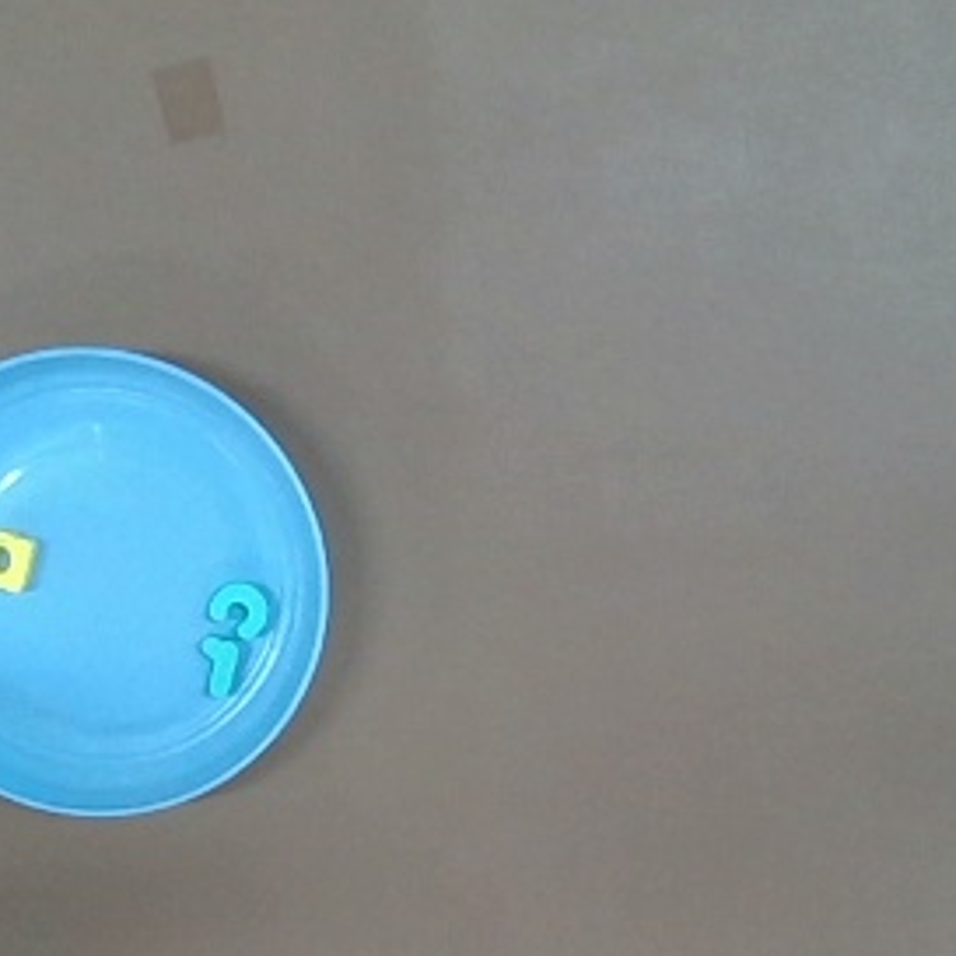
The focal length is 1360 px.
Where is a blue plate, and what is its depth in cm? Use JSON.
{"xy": [89, 562], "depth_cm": 58.1}
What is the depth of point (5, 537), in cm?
57.7
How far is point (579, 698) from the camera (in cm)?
59.9
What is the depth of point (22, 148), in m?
0.551
